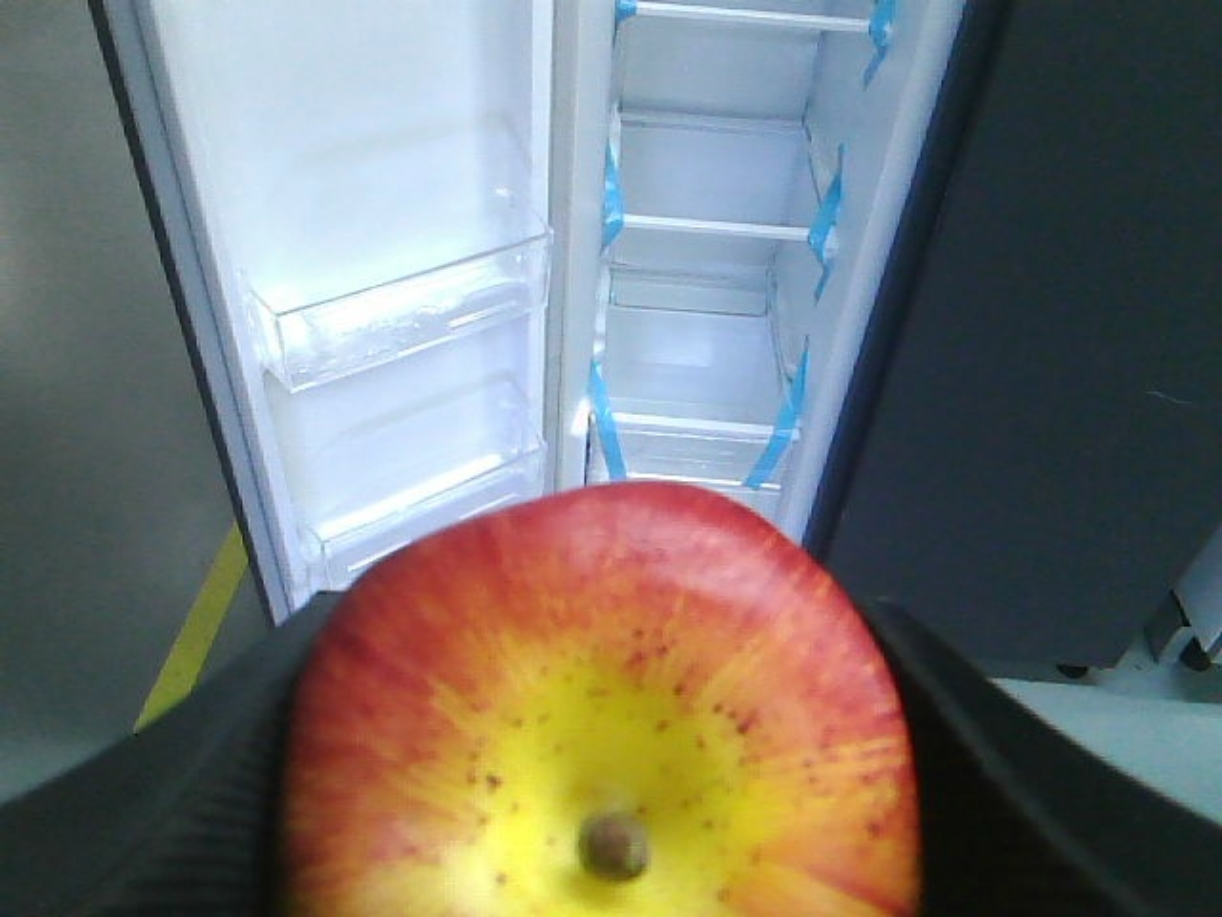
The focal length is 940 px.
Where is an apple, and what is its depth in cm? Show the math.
Location: (600, 707)
Edges: (298, 700), (898, 700)
Apparent span = 898 − 298 = 600 px
Physical span ≈ 5.8 cm
Depth = focal length × physical span ÷ apparent span = 940 × 5.8 ÷ 600 = 9.1 cm
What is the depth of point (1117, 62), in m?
0.84
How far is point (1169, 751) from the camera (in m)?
1.38
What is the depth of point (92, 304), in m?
2.04
